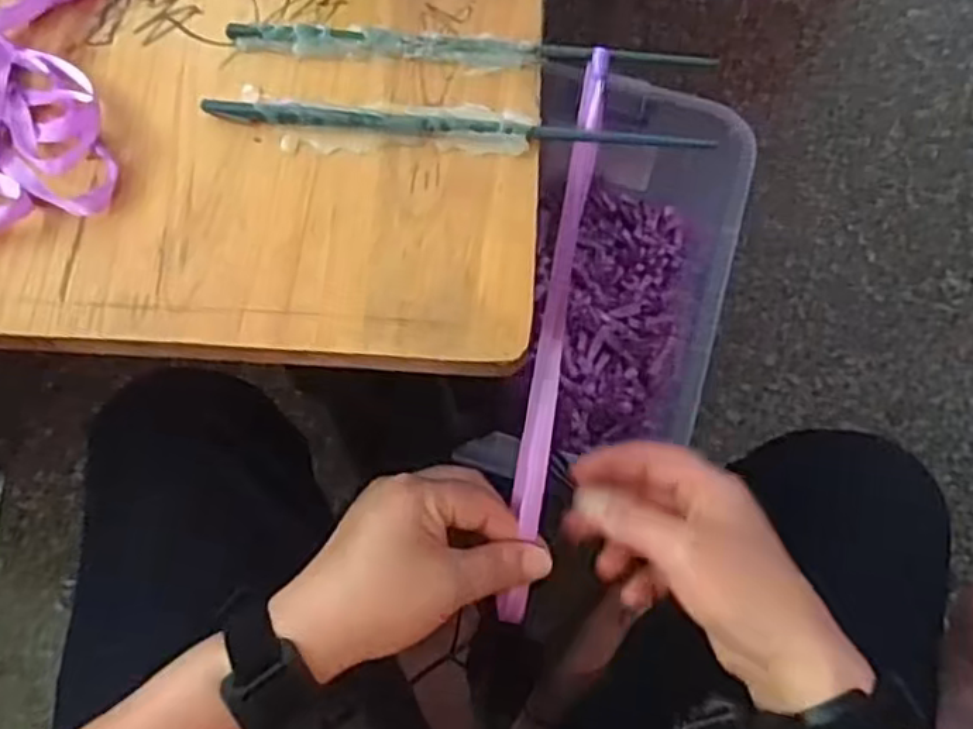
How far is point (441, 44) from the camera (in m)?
0.40
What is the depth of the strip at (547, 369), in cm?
42.2
